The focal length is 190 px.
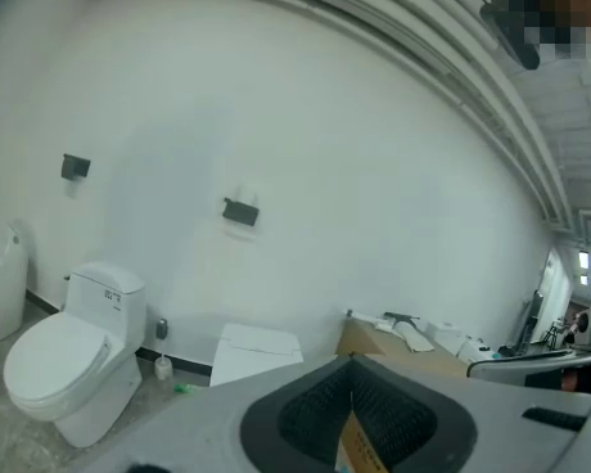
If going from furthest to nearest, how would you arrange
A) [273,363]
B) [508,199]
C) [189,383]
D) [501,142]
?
[508,199] → [501,142] → [189,383] → [273,363]

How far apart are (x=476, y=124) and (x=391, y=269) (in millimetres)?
1596

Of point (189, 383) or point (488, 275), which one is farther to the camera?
point (488, 275)

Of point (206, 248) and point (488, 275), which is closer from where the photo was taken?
point (206, 248)

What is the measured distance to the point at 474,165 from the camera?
126.4 centimetres

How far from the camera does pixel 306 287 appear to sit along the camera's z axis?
3.810ft

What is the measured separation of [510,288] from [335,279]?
2.532 m

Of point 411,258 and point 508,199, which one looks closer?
point 411,258

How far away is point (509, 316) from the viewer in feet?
5.119

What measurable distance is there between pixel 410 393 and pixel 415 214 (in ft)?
4.692

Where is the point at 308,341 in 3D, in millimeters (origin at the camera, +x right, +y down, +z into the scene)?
(66, 691, 1188)

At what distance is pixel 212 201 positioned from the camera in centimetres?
106.7

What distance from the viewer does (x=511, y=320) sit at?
1584mm

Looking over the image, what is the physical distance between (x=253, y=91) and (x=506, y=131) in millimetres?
2184

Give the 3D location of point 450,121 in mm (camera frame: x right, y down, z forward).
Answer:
(1223, -1030, 1201)

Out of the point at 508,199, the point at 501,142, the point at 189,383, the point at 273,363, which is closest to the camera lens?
the point at 273,363

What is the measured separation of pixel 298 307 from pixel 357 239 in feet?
1.857

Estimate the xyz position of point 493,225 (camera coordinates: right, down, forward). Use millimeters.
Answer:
(1983, -173, 1349)

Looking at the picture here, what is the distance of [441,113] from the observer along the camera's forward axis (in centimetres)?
118.6

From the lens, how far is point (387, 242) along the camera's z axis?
1204mm

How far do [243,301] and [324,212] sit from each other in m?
0.702

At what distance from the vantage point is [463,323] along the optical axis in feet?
4.575

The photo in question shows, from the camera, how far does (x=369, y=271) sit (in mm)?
1204
